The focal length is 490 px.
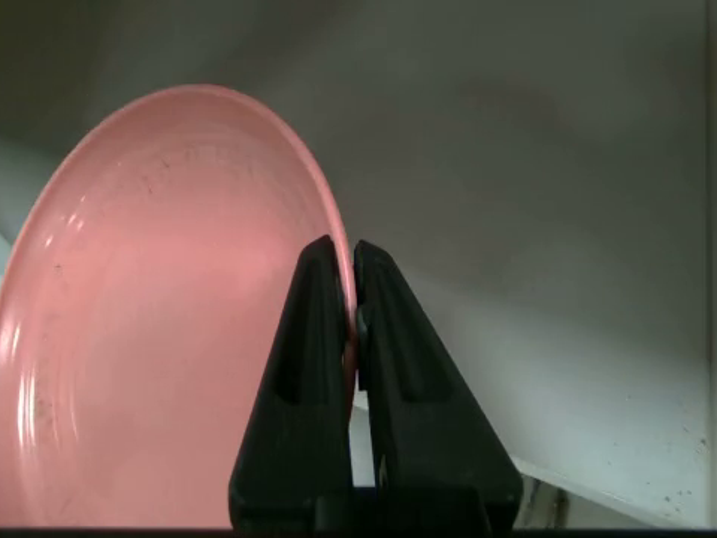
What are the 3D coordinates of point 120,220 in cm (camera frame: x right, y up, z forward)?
(-8.6, 1.7, 16.6)

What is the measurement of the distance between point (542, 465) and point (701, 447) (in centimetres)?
6.9

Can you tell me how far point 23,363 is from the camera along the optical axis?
0.169m

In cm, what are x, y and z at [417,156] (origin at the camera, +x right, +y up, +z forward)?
(3.7, 7.4, 32.4)

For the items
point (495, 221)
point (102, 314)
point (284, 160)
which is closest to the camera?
point (284, 160)

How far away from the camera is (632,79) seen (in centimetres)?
36.2

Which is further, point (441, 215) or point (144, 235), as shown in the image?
point (441, 215)

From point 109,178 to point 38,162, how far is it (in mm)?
235

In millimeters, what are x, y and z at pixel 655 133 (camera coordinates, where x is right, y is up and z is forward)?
(191, 88, 334)

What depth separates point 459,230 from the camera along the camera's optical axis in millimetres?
290

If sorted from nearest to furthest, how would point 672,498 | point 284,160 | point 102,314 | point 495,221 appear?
point 284,160
point 102,314
point 672,498
point 495,221

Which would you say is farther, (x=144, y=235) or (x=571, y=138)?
(x=571, y=138)

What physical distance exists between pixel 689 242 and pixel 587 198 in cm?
5.7

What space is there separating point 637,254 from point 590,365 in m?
0.076

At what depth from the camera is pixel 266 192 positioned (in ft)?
0.461

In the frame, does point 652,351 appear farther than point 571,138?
No

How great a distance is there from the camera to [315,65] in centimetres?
37.0

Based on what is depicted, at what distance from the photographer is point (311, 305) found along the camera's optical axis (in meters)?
0.095

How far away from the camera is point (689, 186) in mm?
310

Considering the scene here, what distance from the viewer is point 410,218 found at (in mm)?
295

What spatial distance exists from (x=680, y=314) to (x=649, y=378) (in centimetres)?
4.3

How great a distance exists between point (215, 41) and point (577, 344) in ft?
1.111

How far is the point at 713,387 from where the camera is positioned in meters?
0.246
